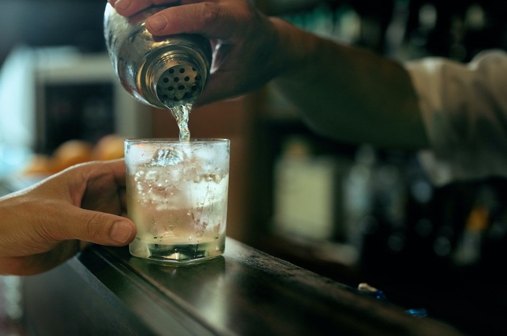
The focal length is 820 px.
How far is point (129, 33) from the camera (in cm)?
66.0
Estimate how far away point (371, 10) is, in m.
1.515
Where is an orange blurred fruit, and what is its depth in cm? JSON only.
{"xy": [72, 154], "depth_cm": 137.5}
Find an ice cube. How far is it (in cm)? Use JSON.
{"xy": [166, 157], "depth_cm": 60.6}
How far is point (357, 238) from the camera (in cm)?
155.6
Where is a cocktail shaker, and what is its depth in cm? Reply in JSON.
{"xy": [156, 60], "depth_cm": 65.0}
